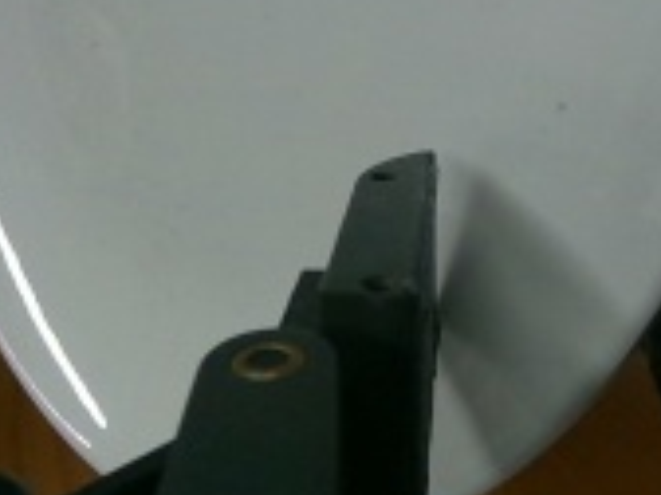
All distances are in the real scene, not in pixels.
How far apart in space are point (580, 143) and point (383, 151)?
41mm

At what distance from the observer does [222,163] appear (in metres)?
0.17

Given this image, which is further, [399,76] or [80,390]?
[80,390]

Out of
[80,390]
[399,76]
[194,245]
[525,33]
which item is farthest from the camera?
[80,390]

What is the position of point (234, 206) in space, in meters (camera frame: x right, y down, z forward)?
(-0.018, -0.008, 0.167)

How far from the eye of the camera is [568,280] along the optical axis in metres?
0.09

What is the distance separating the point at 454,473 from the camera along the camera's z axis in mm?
97

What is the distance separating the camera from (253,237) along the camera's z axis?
6.42 inches

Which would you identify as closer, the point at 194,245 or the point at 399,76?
the point at 399,76

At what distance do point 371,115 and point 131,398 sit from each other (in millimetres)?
91

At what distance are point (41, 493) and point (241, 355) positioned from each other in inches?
10.16

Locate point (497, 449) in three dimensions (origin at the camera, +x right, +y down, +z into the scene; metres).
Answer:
(0.018, 0.022, 0.092)

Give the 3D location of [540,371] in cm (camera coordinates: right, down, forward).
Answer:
(2.2, 1.3, 8.9)

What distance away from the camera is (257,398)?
0.223 ft

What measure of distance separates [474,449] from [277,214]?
0.07 m

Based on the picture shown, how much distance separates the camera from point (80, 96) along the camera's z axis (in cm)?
19.6

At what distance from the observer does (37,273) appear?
209 millimetres

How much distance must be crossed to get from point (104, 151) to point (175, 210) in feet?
0.09

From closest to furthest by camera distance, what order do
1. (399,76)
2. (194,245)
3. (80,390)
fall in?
1. (399,76)
2. (194,245)
3. (80,390)

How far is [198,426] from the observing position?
66 mm

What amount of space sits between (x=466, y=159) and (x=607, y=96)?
2.4 cm

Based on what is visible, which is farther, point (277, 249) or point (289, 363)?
point (277, 249)

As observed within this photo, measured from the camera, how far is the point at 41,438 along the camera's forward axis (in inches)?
12.65
